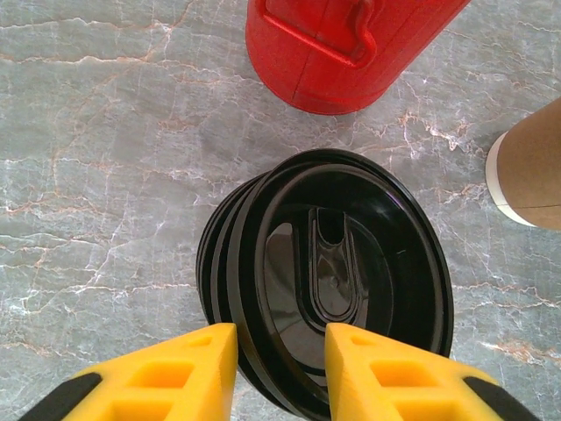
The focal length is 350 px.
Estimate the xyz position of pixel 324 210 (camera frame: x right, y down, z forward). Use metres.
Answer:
(0.018, 0.000, 0.130)

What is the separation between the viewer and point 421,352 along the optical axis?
0.238 ft

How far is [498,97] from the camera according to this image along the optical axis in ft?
0.69

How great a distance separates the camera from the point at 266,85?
0.625ft

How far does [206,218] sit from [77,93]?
9.4 cm

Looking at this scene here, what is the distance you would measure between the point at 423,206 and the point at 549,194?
0.186 feet

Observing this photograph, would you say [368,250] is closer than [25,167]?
Yes

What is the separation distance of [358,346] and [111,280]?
0.452 ft

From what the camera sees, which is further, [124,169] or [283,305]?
[124,169]

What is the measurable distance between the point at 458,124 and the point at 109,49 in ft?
0.66

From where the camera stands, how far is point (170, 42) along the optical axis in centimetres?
18.8

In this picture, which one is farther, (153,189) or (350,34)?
(153,189)

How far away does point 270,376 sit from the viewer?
9.0 centimetres

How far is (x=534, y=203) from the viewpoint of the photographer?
0.566ft

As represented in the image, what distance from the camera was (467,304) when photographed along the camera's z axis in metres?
0.19

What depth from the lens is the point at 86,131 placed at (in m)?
0.18

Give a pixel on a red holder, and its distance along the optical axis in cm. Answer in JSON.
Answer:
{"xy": [351, 44], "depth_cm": 12.2}

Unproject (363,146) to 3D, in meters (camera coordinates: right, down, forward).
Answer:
(0.049, -0.037, 0.195)
